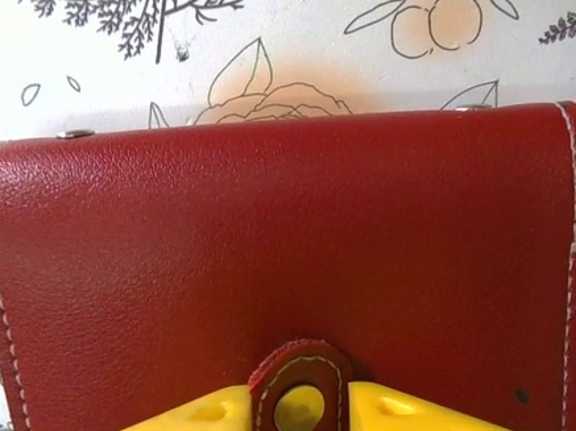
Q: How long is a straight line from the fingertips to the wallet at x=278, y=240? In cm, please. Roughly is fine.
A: Close to 3 centimeters.
